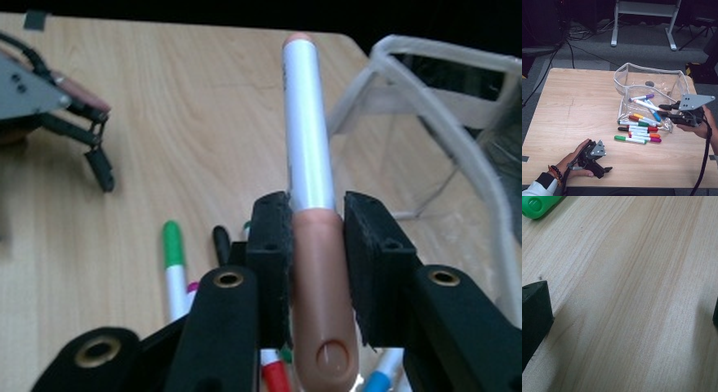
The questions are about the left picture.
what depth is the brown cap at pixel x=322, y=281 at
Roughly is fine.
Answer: About 0.08 m
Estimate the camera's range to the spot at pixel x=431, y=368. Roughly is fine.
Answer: About 0.06 m
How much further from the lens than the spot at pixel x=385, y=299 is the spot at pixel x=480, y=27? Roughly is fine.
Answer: About 1.20 m
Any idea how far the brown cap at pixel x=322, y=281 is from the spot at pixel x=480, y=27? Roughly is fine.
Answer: About 1.59 m
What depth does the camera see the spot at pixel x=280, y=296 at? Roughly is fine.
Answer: About 0.07 m
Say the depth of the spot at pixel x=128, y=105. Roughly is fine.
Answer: About 0.43 m
